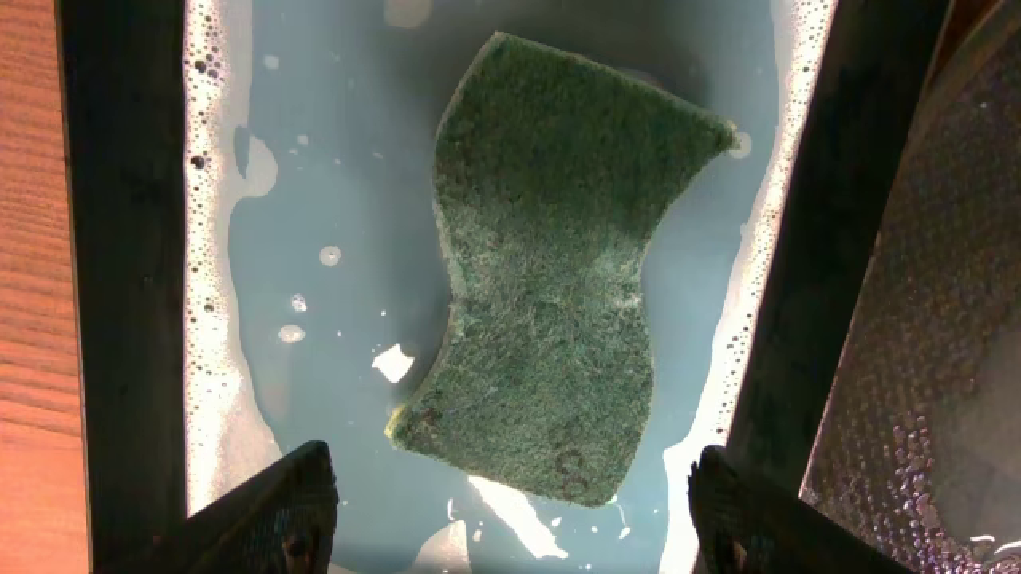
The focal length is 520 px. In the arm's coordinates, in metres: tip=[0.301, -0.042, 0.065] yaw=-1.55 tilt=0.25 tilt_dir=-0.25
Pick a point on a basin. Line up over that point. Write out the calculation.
Basin: pixel (120, 287)
Going straight down, the gripper lands at: (500, 374)
Offset right in the image: about -0.095 m
Offset up in the image: about 0.025 m
Image right, in the arm's axes = (cos(yaw), sin(yaw)) = (cos(-1.55), sin(-1.55)) = (0.021, -1.000)
Image up, in the arm's axes = (-sin(yaw), cos(yaw)) = (1.000, 0.021)
Move = offset right * image right + offset up * image up = -0.095 * (0.021, -1.000) + 0.025 * (1.000, 0.021) = (0.023, 0.096) m
Target = tip + move = (0.301, -0.042) + (0.023, 0.096) = (0.324, 0.054) m
Length of the move = sqrt(0.023^2 + 0.096^2) = 0.099 m
Lined up already (within 0.02 m)? 0.099 >= 0.02, so no
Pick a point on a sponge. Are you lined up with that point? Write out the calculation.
Sponge: pixel (551, 273)
Going straight down, the gripper lands at: (500, 374)
Offset right in the image: about 0.013 m
Offset up in the image: about 0.028 m
Image right, in the arm's axes = (cos(yaw), sin(yaw)) = (cos(-1.55), sin(-1.55)) = (0.021, -1.000)
Image up, in the arm's axes = (-sin(yaw), cos(yaw)) = (1.000, 0.021)
Move = offset right * image right + offset up * image up = 0.013 * (0.021, -1.000) + 0.028 * (1.000, 0.021) = (0.028, -0.012) m
Target = tip + move = (0.301, -0.042) + (0.028, -0.012) = (0.329, -0.054) m
Length of the move = sqrt(0.028^2 + (-0.012)^2) = 0.030 m
Lined up (within 0.02 m)? 0.030 >= 0.02, so no
